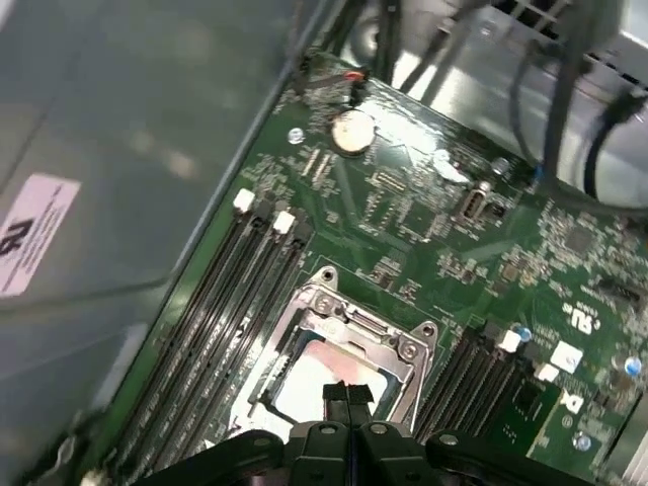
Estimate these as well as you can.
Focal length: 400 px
Depth reading at the spot at pixel (438, 55) in inches? No need to be exact.
About 8 in.
Looking at this photo, what's the depth of the spot at pixel (82, 242) in inches? No need to be exact.
About 4 in.
depth of the spot at pixel (72, 76)
(in inches) No need to be exact.
About 3 in.
closer one? the spot at pixel (97, 165) / the spot at pixel (404, 215)
The spot at pixel (97, 165).
Please tell me the depth of the spot at pixel (567, 218) as seen from the camera. (in inches) No need to be exact.
About 8 in.
Please tell me the depth of the spot at pixel (357, 358) as seen from the camera. (in inches) No need to be exact.
About 8 in.
